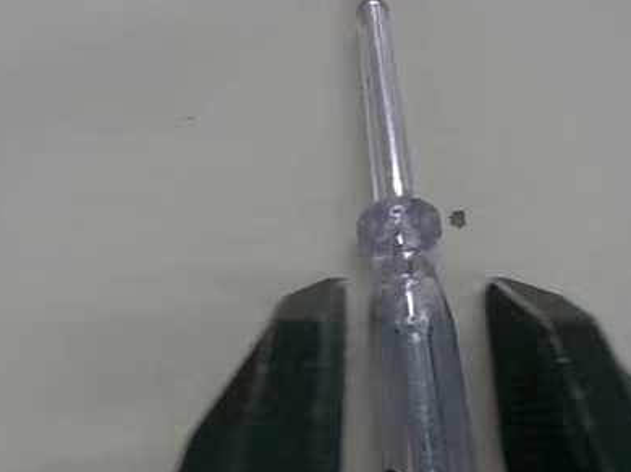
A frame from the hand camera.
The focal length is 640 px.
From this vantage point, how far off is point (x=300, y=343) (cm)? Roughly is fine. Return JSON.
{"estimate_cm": 8}
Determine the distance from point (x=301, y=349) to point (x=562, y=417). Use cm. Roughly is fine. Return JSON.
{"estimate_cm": 3}
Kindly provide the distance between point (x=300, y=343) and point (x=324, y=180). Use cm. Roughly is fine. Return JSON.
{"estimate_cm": 5}
